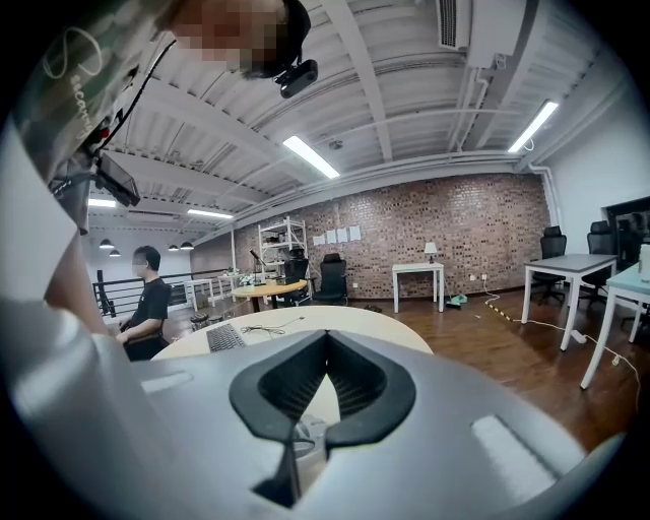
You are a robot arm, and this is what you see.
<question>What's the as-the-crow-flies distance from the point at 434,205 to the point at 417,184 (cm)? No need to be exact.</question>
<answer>52 cm</answer>
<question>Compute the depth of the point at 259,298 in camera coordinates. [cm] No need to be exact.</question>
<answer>399 cm</answer>
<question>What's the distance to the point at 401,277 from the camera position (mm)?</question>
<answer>2808 mm</answer>
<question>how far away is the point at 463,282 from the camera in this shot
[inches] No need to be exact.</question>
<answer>91 in</answer>
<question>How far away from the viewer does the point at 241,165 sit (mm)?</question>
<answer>2440 mm</answer>
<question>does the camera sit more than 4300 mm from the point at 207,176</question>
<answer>No</answer>
